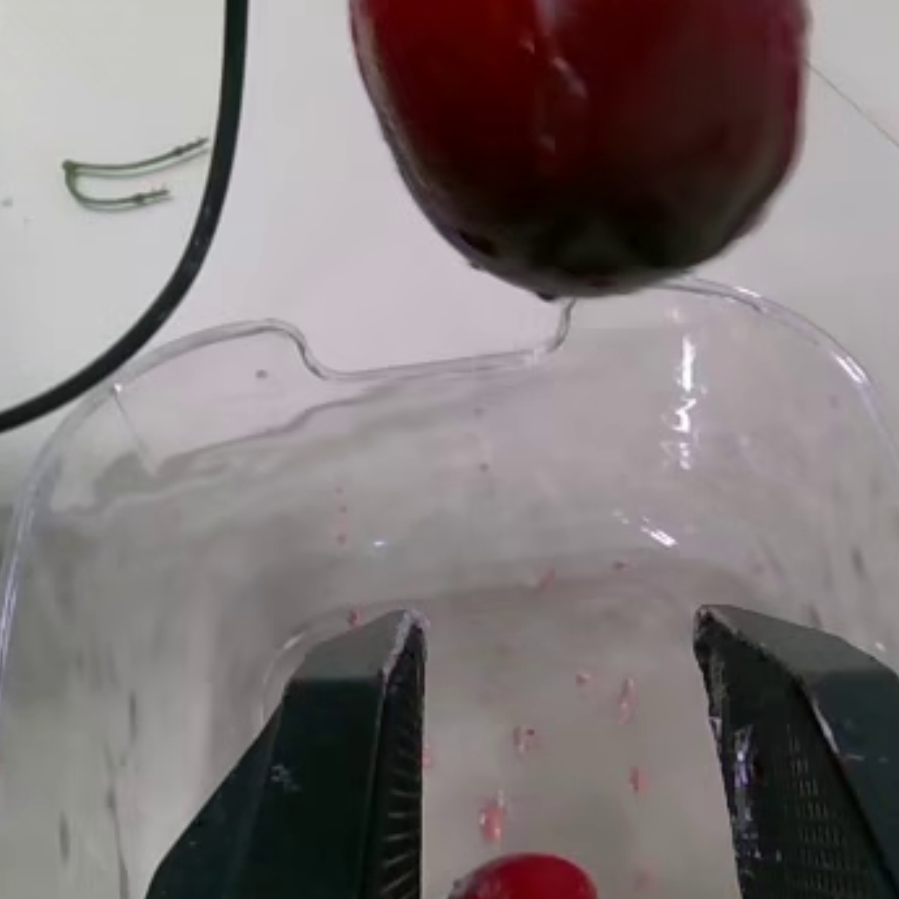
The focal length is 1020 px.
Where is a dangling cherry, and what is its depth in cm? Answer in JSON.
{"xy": [577, 92], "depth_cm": 5.8}
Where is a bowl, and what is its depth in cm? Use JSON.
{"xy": [160, 686], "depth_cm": 24.5}
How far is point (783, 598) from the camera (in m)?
0.244
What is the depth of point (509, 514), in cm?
26.5
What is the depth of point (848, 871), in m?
0.064
